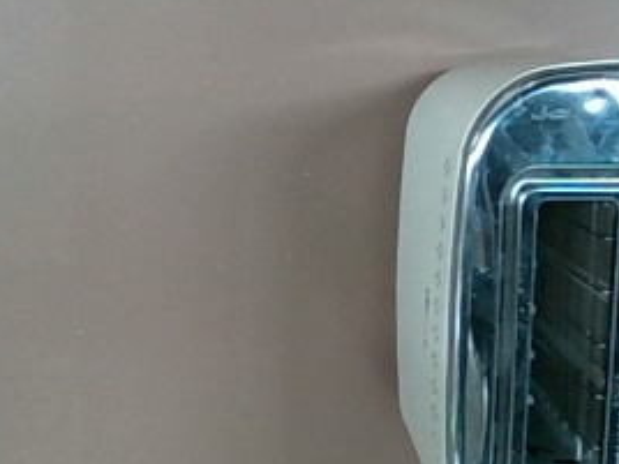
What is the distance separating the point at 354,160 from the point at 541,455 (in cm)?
21.1

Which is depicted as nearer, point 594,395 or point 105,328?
point 594,395

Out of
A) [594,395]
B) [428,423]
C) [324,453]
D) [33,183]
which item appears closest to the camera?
[594,395]

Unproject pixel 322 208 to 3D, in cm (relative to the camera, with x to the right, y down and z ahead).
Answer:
(0.7, -1.5, 55.9)

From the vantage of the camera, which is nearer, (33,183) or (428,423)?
(428,423)

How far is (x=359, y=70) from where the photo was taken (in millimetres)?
544

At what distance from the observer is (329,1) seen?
1.754 feet

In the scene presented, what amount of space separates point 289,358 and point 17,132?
0.221 m

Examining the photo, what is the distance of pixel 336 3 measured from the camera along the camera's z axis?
21.08 inches

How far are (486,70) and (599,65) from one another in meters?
0.105

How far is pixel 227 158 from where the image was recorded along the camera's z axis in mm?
549

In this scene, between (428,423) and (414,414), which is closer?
(428,423)

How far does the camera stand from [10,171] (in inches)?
21.40

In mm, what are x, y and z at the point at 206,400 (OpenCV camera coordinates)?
(-67, 109, 579)

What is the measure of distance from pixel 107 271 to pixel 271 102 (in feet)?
0.483

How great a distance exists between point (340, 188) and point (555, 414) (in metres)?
0.187

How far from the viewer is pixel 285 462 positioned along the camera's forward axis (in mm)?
590

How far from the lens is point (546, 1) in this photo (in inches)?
21.34

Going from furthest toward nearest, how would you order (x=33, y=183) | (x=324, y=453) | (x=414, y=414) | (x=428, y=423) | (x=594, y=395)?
(x=324, y=453), (x=33, y=183), (x=414, y=414), (x=428, y=423), (x=594, y=395)

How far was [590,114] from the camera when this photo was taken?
1.225ft

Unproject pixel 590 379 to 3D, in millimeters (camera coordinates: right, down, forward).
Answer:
(130, 68, 420)

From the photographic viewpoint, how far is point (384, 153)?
554 mm

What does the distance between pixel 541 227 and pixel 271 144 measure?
0.173 meters
